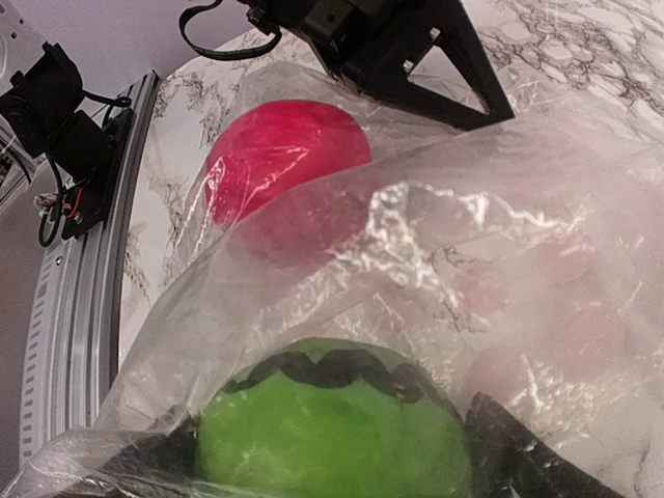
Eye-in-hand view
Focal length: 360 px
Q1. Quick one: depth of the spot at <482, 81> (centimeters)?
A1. 15.0

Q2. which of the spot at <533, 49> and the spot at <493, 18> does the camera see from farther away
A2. spot at <493, 18>

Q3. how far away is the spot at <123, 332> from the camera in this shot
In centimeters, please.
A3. 20.7

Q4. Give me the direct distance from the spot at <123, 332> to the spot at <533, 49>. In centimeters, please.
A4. 35.5

